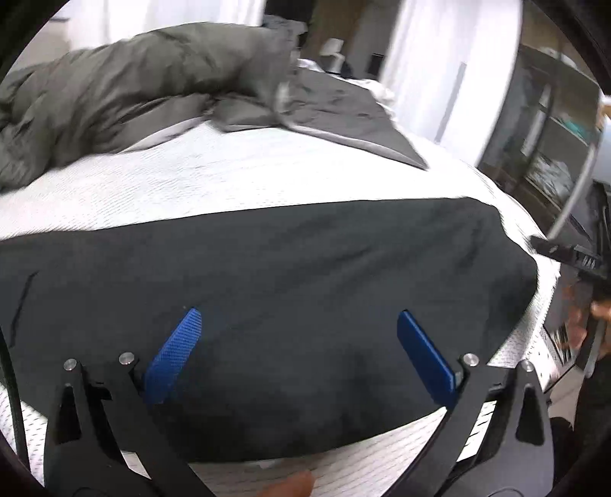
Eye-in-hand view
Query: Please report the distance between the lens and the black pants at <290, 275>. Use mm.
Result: 219 mm
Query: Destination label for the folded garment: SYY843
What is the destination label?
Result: The destination label is SYY843.
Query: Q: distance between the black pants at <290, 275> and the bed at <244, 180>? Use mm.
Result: 231 mm
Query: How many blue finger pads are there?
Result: There are two blue finger pads.
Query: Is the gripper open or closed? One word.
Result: Open
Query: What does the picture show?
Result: A gripper with blue pads is held over a dark piece of clothing laid on a white bed, with a rumpled grey duvet behind it.
